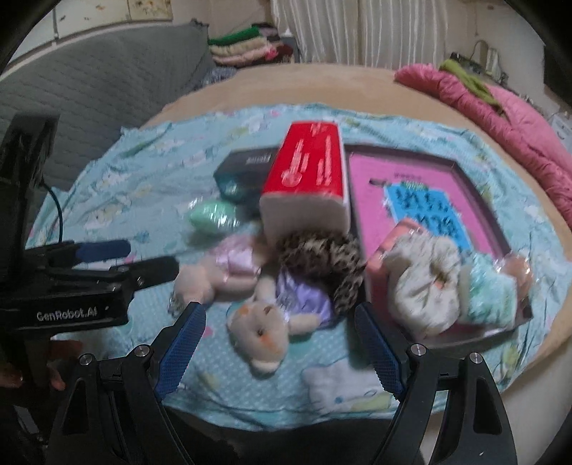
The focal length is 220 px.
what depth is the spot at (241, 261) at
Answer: 8.0 inches.
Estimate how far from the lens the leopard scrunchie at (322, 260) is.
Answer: I'd say 6.9 inches.
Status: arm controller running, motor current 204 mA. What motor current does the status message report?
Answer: 204 mA
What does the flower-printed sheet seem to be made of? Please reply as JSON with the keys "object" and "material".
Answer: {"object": "flower-printed sheet", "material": "fabric"}
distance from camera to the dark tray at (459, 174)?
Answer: Its depth is about 11.1 inches.
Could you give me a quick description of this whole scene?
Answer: A mix of soft bundles and boxes is spread over a blue floral sheet, with a red box standing among them and an open pink-lined box to the right. Black gripper parts reach in from the bottom and left edges. Pink fabric and a pale curtain can be seen further back.
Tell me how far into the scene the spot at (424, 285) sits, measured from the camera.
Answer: 5.2 inches, roughly.
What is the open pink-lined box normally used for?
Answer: Holding and storing items
